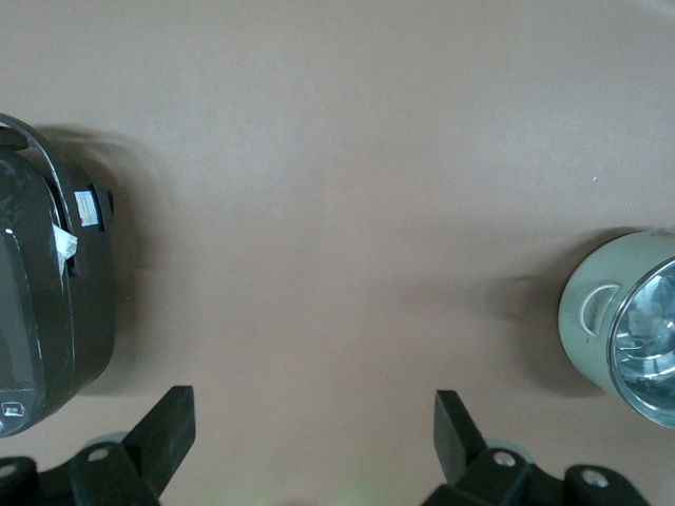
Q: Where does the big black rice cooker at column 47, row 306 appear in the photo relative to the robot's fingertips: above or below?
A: The big black rice cooker at column 47, row 306 appears above the robot's fingertips in the photo.
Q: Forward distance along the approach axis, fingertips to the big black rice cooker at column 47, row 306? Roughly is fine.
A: Looks like 0.30 m.
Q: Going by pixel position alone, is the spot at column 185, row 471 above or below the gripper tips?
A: The spot at column 185, row 471 appears below the gripper tips in the image.
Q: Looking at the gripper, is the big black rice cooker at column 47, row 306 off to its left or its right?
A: The answer is left.
